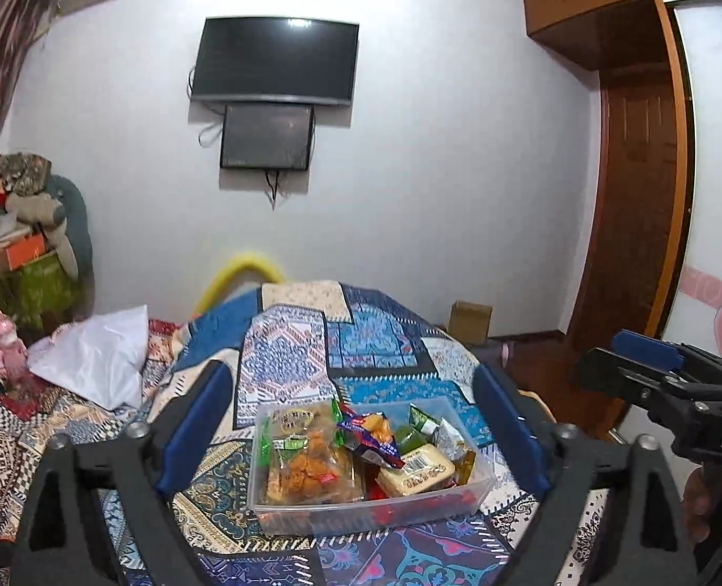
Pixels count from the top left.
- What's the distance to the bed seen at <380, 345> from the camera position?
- 2.3 feet
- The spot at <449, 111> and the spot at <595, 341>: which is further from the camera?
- the spot at <595, 341>
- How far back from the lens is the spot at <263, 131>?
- 3.9 feet
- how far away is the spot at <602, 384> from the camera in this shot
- 0.4 feet
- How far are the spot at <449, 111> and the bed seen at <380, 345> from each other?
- 4.3 feet
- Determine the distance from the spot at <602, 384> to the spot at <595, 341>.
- 7.1 feet
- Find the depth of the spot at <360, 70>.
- 4.1 feet
